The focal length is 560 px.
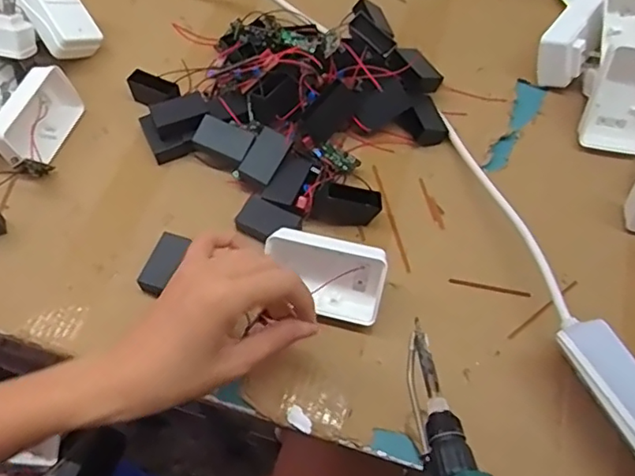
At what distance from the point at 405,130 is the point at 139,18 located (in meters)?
0.320

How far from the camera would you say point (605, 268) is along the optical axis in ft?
1.529

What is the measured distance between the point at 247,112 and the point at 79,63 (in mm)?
200

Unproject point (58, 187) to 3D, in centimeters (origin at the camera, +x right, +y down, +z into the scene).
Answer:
(-23.4, -4.5, 50.0)

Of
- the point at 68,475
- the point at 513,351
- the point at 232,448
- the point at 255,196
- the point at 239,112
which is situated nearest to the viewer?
the point at 513,351

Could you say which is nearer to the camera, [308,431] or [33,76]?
[308,431]

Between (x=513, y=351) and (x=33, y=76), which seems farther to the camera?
(x=33, y=76)

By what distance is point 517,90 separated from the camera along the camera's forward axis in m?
0.566

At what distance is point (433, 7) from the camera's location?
64.0 centimetres

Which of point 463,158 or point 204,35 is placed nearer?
point 463,158

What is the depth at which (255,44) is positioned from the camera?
0.539 metres

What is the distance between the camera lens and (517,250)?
0.471 meters

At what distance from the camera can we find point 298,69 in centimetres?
51.3

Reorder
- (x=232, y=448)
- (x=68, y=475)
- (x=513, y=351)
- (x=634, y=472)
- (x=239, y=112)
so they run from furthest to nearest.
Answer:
1. (x=232, y=448)
2. (x=68, y=475)
3. (x=239, y=112)
4. (x=513, y=351)
5. (x=634, y=472)

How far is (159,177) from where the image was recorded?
1.658ft

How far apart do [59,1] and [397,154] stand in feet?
1.196

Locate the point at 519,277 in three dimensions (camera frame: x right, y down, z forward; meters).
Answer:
(0.161, 0.031, 0.458)

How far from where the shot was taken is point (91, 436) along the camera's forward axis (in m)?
0.610

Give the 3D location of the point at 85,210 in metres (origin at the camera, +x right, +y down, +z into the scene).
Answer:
(-0.202, -0.024, 0.483)

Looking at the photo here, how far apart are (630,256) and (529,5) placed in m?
0.322

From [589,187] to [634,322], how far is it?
0.406 ft

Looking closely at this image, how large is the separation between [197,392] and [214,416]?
2.273ft

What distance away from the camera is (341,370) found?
0.416 m
